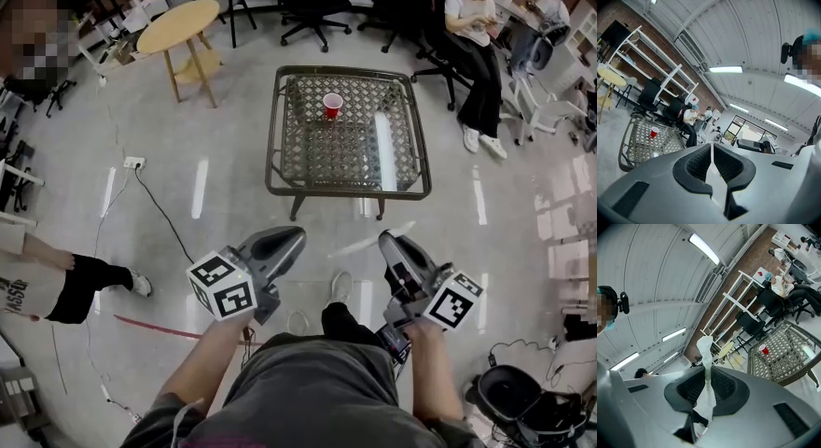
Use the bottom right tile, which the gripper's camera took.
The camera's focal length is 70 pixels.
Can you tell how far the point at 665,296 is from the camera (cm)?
152 centimeters, roughly.

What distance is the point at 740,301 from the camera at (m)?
Roughly 2.47 meters.

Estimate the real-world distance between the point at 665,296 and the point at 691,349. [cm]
~457 centimeters

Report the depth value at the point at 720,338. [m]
It's 3.48 meters away.

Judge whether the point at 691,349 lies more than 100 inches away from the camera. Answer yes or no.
yes

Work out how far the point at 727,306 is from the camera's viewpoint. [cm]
284 centimeters.

